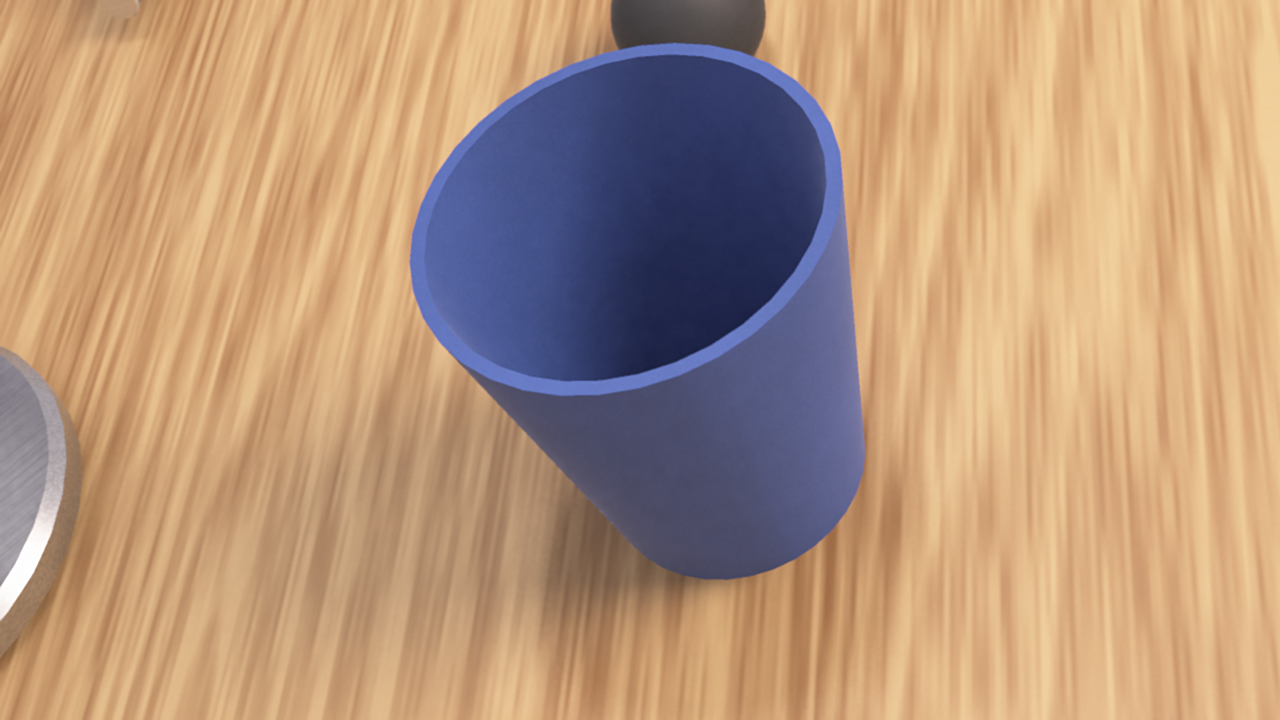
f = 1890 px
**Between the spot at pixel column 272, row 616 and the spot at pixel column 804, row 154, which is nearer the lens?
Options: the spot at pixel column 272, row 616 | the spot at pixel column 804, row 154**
the spot at pixel column 804, row 154

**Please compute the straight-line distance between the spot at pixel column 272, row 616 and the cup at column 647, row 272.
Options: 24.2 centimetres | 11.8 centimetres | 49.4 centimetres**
11.8 centimetres

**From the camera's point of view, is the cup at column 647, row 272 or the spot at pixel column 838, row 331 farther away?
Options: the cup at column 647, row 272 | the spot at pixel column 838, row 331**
the cup at column 647, row 272

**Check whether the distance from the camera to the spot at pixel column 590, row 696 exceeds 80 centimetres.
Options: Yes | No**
No

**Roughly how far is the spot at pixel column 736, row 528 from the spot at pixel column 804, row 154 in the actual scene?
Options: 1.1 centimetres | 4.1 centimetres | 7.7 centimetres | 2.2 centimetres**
7.7 centimetres

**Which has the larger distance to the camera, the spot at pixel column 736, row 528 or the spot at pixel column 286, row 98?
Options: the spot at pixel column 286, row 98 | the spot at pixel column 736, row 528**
the spot at pixel column 286, row 98

